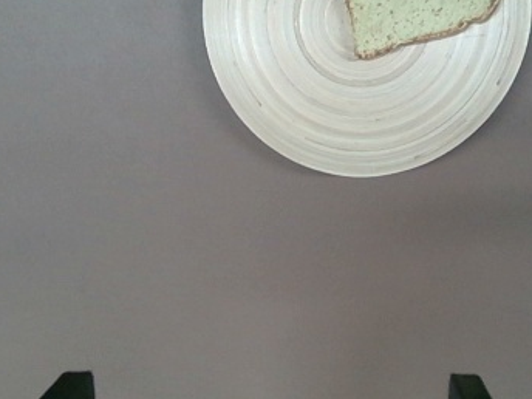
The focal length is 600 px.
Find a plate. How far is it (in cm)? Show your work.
Location: (344, 115)
Edges: (203, 7), (531, 7)
Size in the image = 531 − 203 = 328 px
Physical size ≈ 30.4 cm
Distance from the camera = focal length × physical size / size in the image = 600 × 30.4 / 328 = 55.6 cm
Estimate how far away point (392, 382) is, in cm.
67.4
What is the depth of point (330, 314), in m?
0.660
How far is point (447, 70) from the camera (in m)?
0.578
